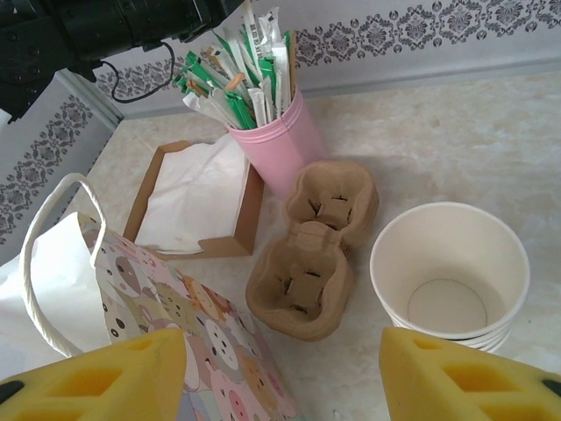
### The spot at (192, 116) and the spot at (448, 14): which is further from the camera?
the spot at (192, 116)

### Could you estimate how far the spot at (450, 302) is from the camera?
about 29.2 centimetres

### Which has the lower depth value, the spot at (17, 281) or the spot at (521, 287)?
the spot at (521, 287)

